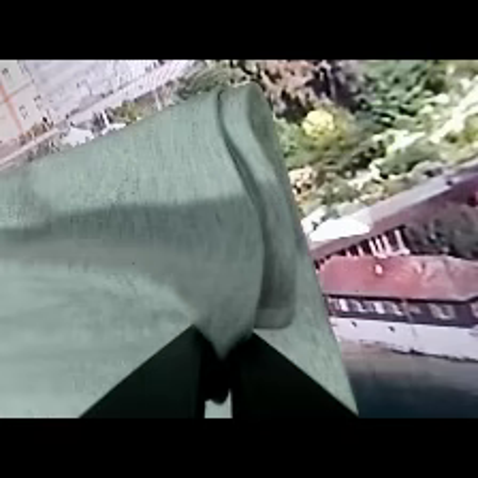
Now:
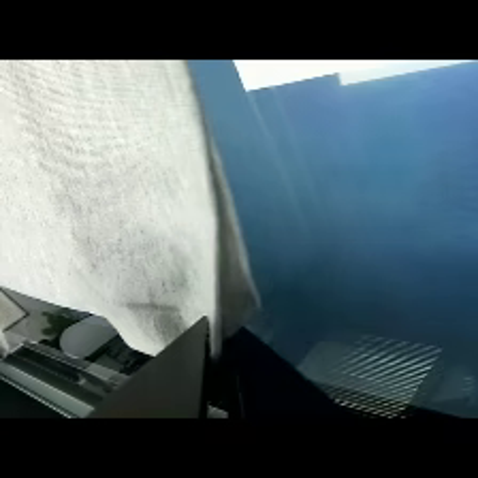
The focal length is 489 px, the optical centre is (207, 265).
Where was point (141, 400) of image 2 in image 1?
on the gripper
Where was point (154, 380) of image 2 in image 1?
on the gripper
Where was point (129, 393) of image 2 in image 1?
on the gripper
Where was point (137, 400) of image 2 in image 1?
on the gripper
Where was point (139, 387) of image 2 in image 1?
on the gripper
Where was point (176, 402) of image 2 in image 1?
on the gripper
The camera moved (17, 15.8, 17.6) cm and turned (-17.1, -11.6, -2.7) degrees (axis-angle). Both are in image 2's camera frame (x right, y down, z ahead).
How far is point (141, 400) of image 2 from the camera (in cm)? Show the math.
Same point in image 1: it moves with the camera, so can't triangulate
Estimated depth ≈ 10.5 cm
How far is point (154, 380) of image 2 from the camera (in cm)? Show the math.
Same point in image 1: it moves with the camera, so can't triangulate
Estimated depth ≈ 11.4 cm
